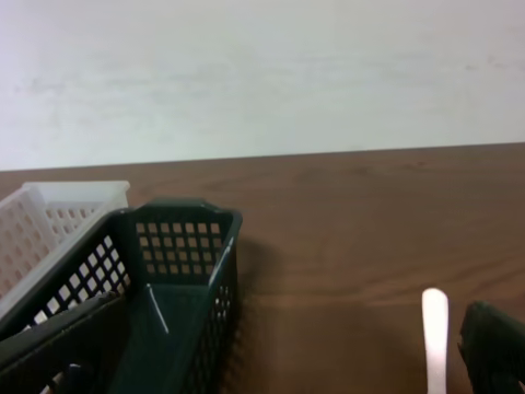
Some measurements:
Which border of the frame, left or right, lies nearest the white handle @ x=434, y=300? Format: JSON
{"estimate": "right"}

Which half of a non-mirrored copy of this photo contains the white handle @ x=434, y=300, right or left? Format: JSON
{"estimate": "right"}

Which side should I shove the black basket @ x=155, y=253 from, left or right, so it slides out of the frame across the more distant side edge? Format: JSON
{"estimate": "left"}

